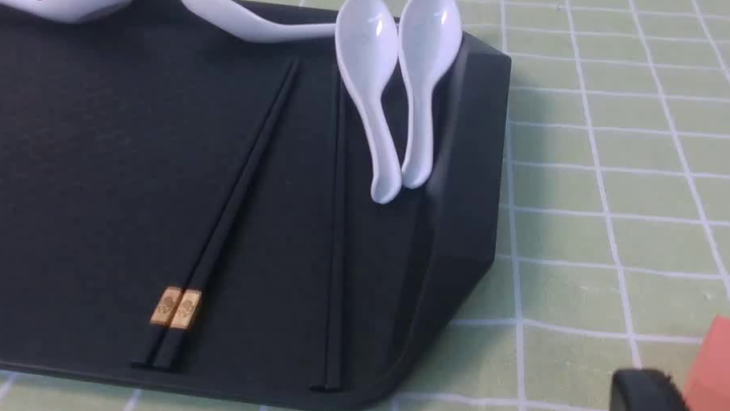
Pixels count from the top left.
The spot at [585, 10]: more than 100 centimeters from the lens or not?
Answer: No
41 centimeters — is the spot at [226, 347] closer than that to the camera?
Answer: Yes
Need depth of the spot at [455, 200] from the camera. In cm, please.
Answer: ~33.0 centimeters
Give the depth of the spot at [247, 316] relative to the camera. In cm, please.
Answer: ~30.8 centimeters
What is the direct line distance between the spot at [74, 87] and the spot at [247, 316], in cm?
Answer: ~21.4 centimeters
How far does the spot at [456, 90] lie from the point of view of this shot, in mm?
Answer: ~409 millimeters
